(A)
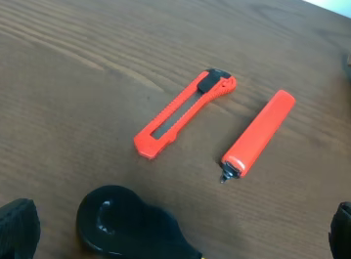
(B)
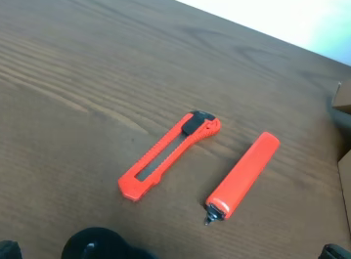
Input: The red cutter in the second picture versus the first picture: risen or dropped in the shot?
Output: dropped
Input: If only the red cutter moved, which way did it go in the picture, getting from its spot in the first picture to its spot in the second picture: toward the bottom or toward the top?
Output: toward the bottom
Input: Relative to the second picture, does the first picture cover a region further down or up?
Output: down
